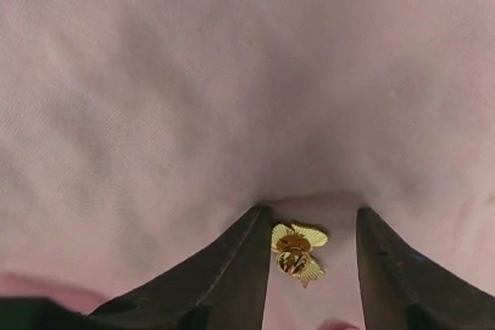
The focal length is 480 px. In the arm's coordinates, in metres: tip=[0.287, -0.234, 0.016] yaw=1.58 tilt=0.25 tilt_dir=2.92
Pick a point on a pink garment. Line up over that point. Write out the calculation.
Pink garment: pixel (462, 48)
Spot straight below the gripper: (311, 216)
Offset right in the image ≈ 0.036 m
Offset up in the image ≈ 0.057 m
Image right, in the arm's axes = (cos(yaw), sin(yaw)) = (cos(1.58), sin(1.58)) = (-0.009, 1.000)
Image up, in the arm's axes = (-sin(yaw), cos(yaw)) = (-1.000, -0.009)
Move = offset right · image right + offset up · image up = 0.036 · (-0.009, 1.000) + 0.057 · (-1.000, -0.009) = (-0.057, 0.035) m
Goal = tip + move = (0.287, -0.234) + (-0.057, 0.035) = (0.230, -0.199) m
Distance to move = √((-0.057)² + 0.035²) = 0.067 m
Lined up already (within 0.02 m)? 0.067 ≥ 0.02, so no
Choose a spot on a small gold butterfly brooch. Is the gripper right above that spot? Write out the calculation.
Small gold butterfly brooch: pixel (294, 240)
Spot straight below the gripper: (311, 216)
Offset right in the image ≈ -0.006 m
Offset up in the image ≈ -0.007 m
Image right, in the arm's axes = (cos(yaw), sin(yaw)) = (cos(1.58), sin(1.58)) = (-0.009, 1.000)
Image up, in the arm's axes = (-sin(yaw), cos(yaw)) = (-1.000, -0.009)
Move = offset right · image right + offset up · image up = -0.006 · (-0.009, 1.000) + (-0.007) · (-1.000, -0.009) = (0.007, -0.006) m
Goal = tip + move = (0.287, -0.234) + (0.007, -0.006) = (0.294, -0.240) m
Distance to move = √(0.007² + (-0.006)²) = 0.009 m
Lined up (within 0.02 m)? 0.009 < 0.02, so yes
